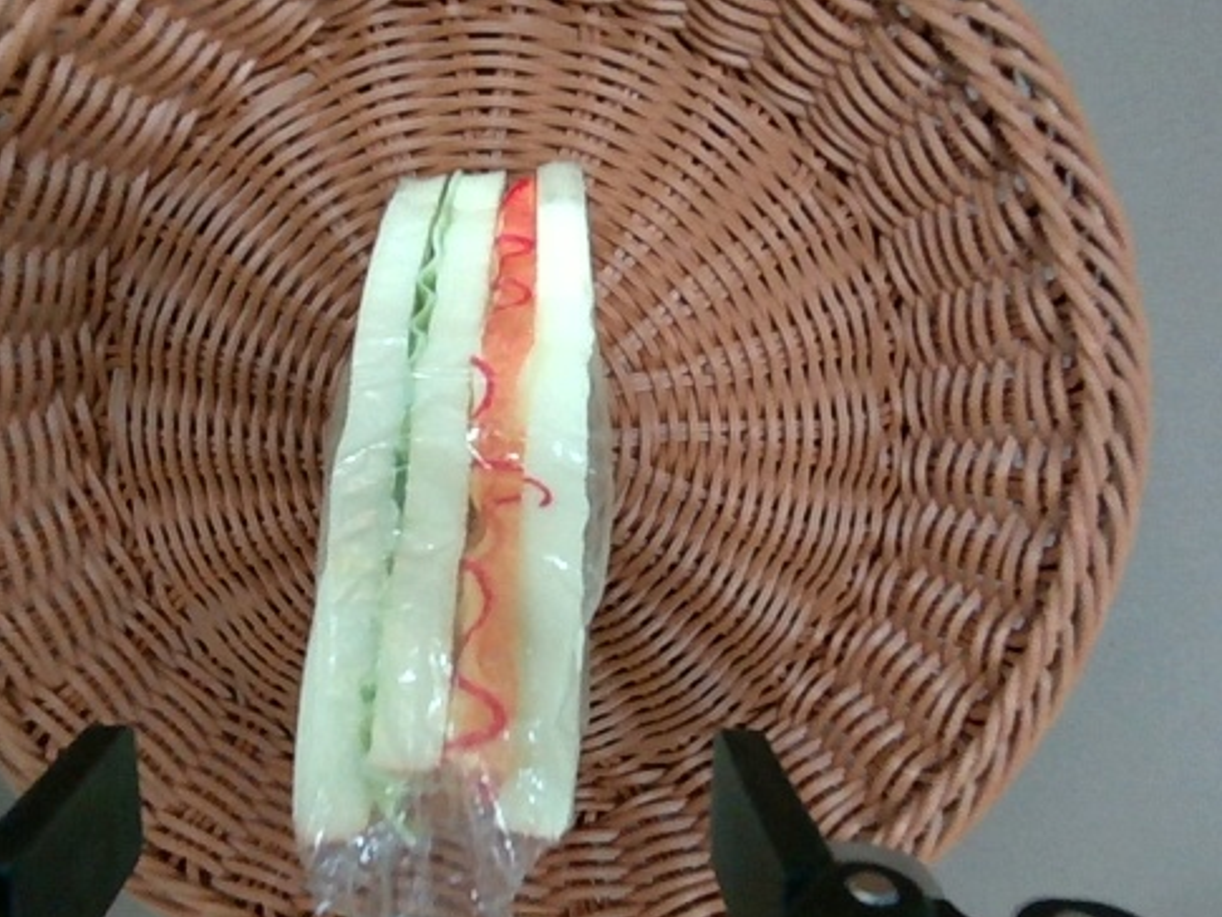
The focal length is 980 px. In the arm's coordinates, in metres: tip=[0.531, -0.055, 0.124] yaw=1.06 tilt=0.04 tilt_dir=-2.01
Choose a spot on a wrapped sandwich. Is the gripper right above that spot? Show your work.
Wrapped sandwich: at (454, 545)
Going straight down, the gripper lands at: (433, 744)
Error right in the image ≈ 0.002 m
Error up in the image ≈ 0.029 m
Image right, in the arm's axes = (cos(yaw), sin(yaw)) = (cos(1.06), sin(1.06)) = (0.489, 0.872)
Image up, in the arm's axes = (-sin(yaw), cos(yaw)) = (-0.872, 0.489)
Move = error right × image right + error up × image up = 0.002 × (0.489, 0.872) + 0.029 × (-0.872, 0.489) = (-0.024, 0.016) m
Goal = tip + move = (0.531, -0.055) + (-0.024, 0.016) = (0.507, -0.039) m
Distance to move = √((-0.024)² + 0.016²) = 0.029 m
Lined up (within 0.02 m)? 0.029 ≥ 0.02, so no
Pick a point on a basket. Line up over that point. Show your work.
Basket: at (903, 318)
Going straight down, the gripper lands at: (433, 744)
Error right in the image ≈ 0.113 m
Error up in the image ≈ 0.064 m
Image right, in the arm's axes = (cos(yaw), sin(yaw)) = (cos(1.06), sin(1.06)) = (0.489, 0.872)
Image up, in the arm's axes = (-sin(yaw), cos(yaw)) = (-0.872, 0.489)
Move = error right × image right + error up × image up = 0.113 × (0.489, 0.872) + 0.064 × (-0.872, 0.489) = (-0.001, 0.130) m
Goal = tip + move = (0.531, -0.055) + (-0.001, 0.130) = (0.530, 0.075) m
Distance to move = √((-0.001)² + 0.130²) = 0.130 m
Lined up before moving (within 0.02 m)? 0.130 ≥ 0.02, so no
